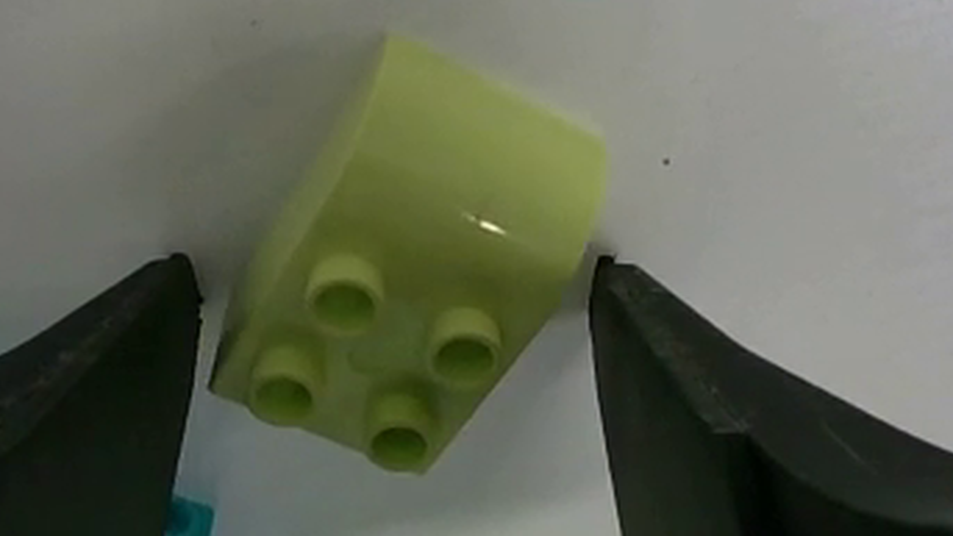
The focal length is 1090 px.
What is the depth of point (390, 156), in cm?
12.7
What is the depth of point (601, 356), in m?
0.142
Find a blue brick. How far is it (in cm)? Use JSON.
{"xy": [190, 520], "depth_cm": 17.0}
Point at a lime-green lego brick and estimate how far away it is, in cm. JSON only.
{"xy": [423, 248], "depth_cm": 13.0}
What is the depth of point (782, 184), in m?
0.143
